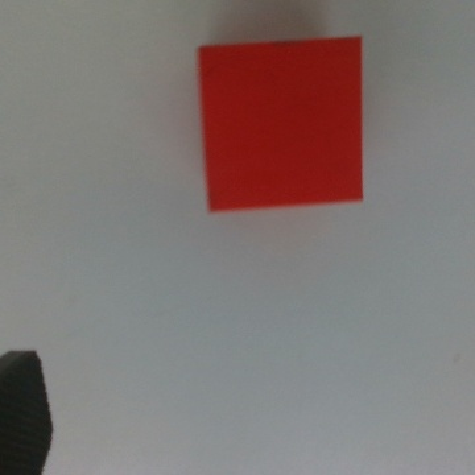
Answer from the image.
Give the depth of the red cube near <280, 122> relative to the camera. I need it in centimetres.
Looks like 17.9 cm.
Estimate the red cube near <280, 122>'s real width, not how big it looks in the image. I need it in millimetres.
Around 49 mm, I'd say.
